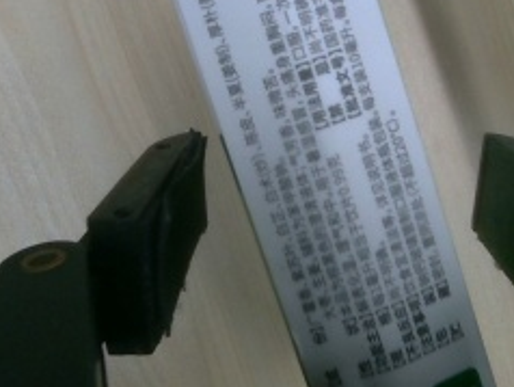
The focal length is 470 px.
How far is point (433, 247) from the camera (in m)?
0.068
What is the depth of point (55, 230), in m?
0.157
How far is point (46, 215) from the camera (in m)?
0.156
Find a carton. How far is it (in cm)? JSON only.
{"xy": [316, 100], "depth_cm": 6.4}
